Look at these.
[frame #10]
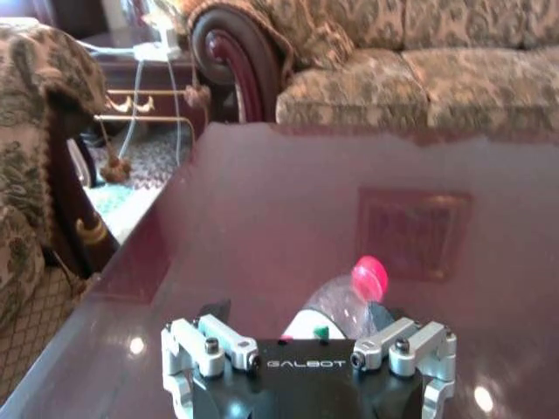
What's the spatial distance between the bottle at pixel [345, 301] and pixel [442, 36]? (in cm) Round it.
151
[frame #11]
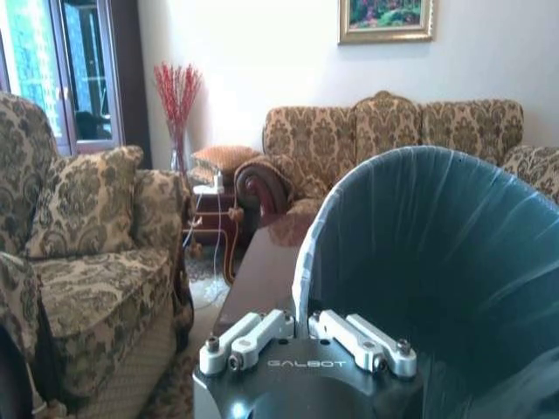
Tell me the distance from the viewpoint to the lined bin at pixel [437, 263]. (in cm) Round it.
26
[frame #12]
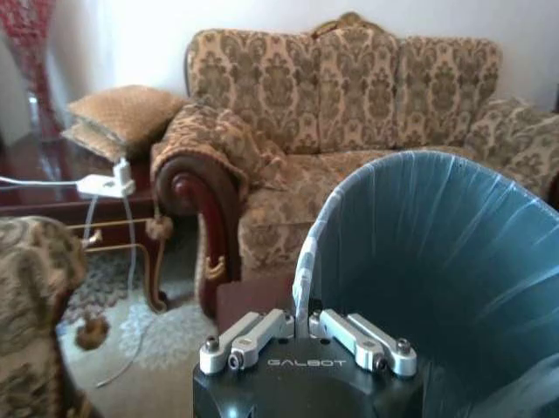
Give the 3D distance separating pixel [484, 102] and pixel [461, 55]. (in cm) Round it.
32
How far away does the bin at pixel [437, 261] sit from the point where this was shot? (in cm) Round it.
27
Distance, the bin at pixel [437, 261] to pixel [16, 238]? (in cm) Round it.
85
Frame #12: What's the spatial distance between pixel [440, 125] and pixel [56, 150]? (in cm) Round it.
231
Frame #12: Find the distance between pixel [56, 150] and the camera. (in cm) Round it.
149
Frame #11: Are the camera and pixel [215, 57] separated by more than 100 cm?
Yep
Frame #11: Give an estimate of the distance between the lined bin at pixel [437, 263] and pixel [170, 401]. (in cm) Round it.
121
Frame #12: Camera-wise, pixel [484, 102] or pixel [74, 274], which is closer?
pixel [74, 274]
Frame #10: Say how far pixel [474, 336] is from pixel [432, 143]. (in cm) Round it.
38
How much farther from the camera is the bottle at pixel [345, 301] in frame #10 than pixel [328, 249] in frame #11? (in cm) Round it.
4
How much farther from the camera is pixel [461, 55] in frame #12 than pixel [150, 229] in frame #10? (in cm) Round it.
142
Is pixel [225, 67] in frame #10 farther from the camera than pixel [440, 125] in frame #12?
Nope
